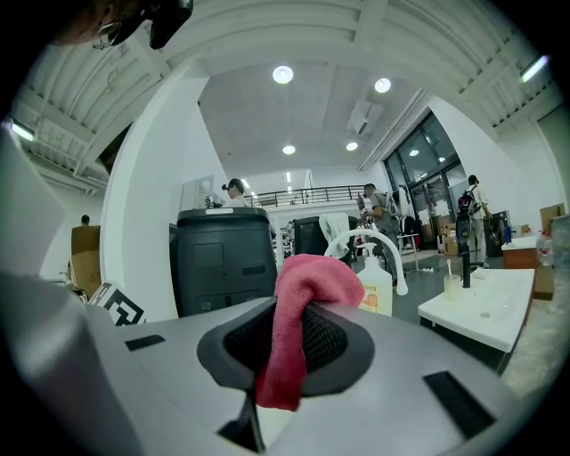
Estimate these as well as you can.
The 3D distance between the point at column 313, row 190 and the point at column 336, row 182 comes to 1.21 meters.
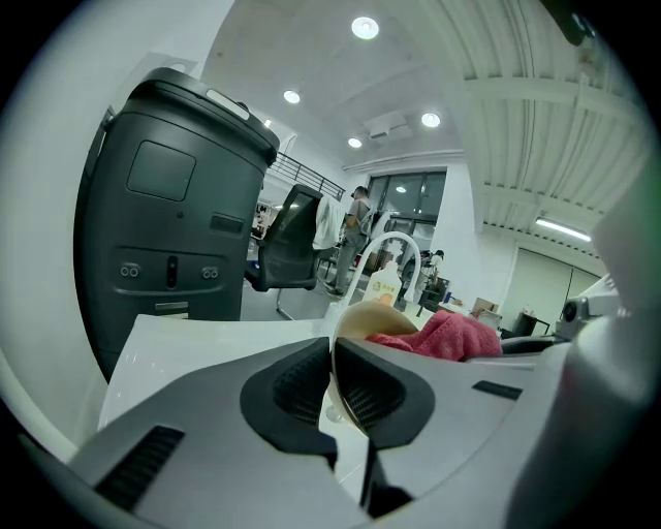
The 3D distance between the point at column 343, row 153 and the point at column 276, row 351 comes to 7.62 meters.
